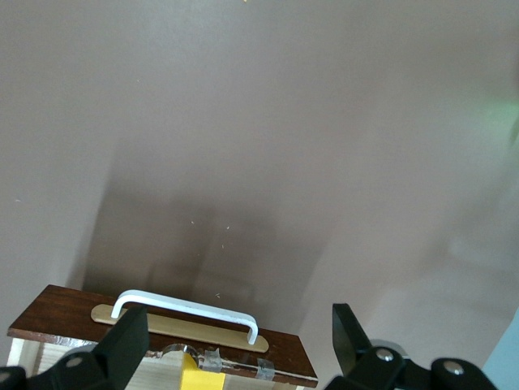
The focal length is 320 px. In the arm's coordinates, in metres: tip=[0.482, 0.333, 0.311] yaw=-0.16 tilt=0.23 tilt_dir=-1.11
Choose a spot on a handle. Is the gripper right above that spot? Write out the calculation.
Handle: at (186, 306)
Spot straight below the gripper: (222, 174)
Error right in the image ≈ -0.050 m
Error up in the image ≈ -0.112 m
Image right, in the arm's axes = (cos(yaw), sin(yaw)) = (cos(-0.16), sin(-0.16)) = (0.987, -0.159)
Image up, in the arm's axes = (-sin(yaw), cos(yaw)) = (0.159, 0.987)
Move = error right · image right + error up · image up = -0.050 · (0.987, -0.159) + (-0.112) · (0.159, 0.987) = (-0.067, -0.103) m
New position = tip + move = (0.482, 0.333) + (-0.067, -0.103) = (0.415, 0.230) m
Distance to move = √((-0.067)² + (-0.103)²) = 0.123 m
Lined up (within 0.02 m)? 0.123 ≥ 0.02, so no
